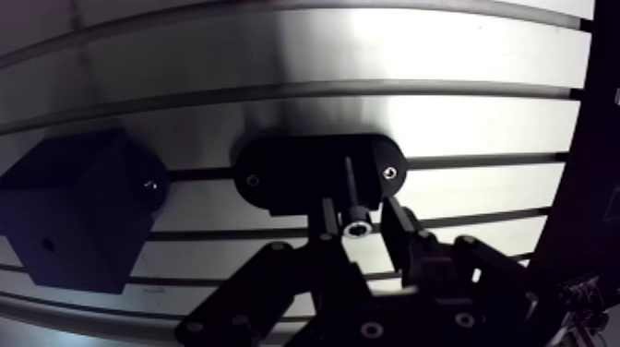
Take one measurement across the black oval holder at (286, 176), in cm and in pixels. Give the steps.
Actual size: about 10.4 cm
Edge pixels: (234, 178), (406, 170)
Size in the image = sqrt((406 - 234)^2 + (178 - 170)^2) = 172 px
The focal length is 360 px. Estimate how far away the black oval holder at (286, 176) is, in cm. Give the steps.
Distance = focal length * actual size / size in the image = 360 * 10.4 / 172 = 21.8 cm
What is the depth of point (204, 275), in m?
0.267
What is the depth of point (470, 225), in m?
0.244
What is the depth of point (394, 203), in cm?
16.7
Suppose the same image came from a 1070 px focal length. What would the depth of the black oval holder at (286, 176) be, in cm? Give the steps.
Distance = focal length * actual size / size in the image = 1070 * 10.4 / 172 = 64.7 cm
